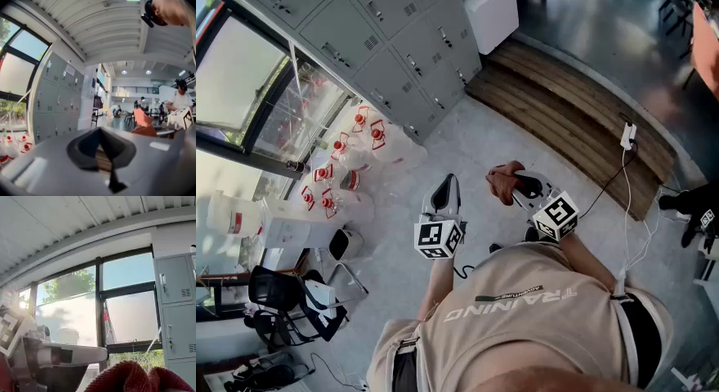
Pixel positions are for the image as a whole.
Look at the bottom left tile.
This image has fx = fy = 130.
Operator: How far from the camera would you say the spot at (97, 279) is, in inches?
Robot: 90.9 in.
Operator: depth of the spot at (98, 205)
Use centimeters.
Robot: 184.6 cm.
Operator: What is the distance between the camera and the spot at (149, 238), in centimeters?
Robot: 194.2 cm.
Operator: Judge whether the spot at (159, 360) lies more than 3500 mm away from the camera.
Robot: No.
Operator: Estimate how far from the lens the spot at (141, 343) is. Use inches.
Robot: 64.2 in.
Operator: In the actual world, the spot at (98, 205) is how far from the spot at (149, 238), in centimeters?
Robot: 88.0 cm.
